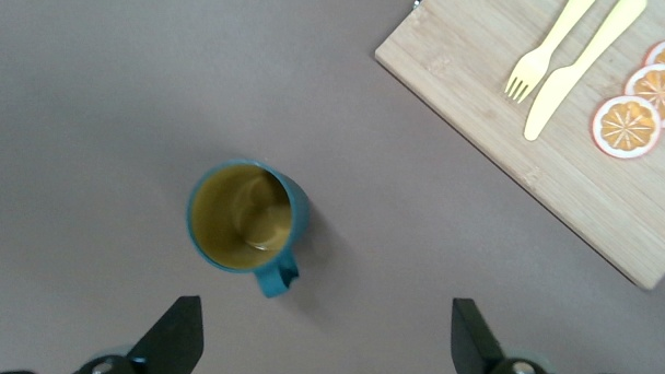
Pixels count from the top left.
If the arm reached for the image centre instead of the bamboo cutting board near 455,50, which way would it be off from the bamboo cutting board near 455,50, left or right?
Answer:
Left.
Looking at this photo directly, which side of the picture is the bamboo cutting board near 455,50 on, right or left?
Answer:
Right.
